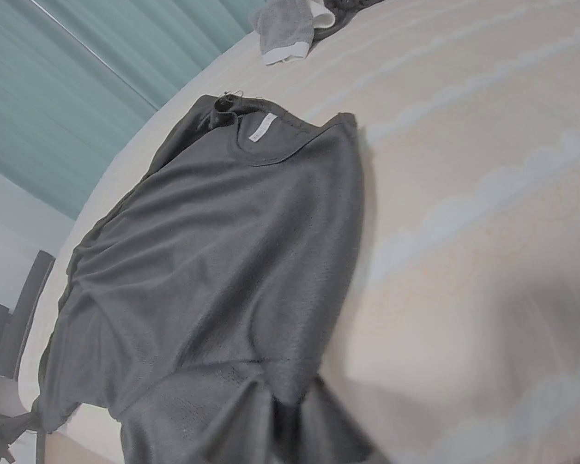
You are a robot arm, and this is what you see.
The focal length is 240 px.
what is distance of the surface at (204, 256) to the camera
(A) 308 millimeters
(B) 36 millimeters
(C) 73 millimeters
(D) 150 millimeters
(D) 150 millimeters
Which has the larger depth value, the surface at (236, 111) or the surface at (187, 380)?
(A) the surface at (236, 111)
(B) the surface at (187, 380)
(A) the surface at (236, 111)
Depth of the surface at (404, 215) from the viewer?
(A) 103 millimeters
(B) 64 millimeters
(A) 103 millimeters
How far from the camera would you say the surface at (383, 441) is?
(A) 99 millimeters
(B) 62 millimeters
(B) 62 millimeters
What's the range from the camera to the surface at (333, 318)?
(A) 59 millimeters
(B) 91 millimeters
(B) 91 millimeters
